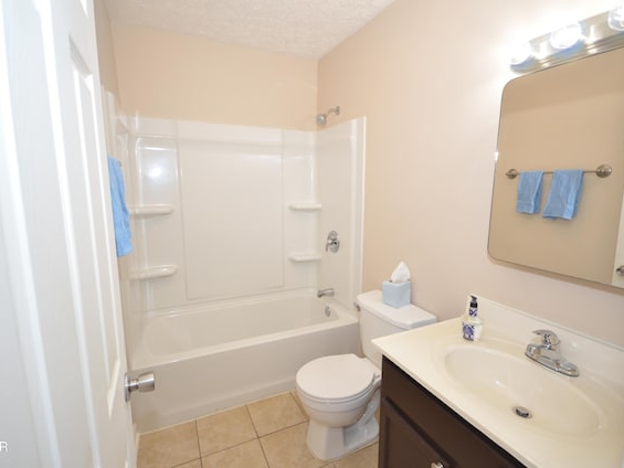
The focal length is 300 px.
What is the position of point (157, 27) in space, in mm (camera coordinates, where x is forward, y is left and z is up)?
(2135, 1090, 1461)

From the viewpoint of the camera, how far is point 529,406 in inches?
40.4

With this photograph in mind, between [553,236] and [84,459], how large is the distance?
145 centimetres

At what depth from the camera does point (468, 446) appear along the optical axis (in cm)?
86

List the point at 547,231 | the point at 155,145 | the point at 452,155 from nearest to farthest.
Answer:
1. the point at 547,231
2. the point at 452,155
3. the point at 155,145

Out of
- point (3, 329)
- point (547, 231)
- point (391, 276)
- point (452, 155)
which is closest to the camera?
point (3, 329)

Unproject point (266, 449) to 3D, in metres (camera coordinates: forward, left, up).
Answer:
(1.71, 0.26, -1.22)

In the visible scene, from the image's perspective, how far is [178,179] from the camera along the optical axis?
2383 millimetres

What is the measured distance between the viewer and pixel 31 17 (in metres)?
0.36

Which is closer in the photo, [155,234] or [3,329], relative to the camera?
[3,329]

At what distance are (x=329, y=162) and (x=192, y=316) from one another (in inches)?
67.1

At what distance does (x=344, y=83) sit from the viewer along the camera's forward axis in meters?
2.31

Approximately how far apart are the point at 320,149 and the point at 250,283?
4.45ft

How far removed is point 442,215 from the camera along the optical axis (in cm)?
156

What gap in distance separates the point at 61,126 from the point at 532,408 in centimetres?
145

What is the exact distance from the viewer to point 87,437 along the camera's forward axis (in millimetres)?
488

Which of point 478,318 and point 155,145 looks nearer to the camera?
point 478,318

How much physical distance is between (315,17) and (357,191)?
45.3 inches

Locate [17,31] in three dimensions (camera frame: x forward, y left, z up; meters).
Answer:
(0.32, 0.31, 0.21)

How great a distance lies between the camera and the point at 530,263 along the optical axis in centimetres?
119

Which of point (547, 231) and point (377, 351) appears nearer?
point (547, 231)

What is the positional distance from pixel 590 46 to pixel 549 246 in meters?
0.68

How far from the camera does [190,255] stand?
249 centimetres
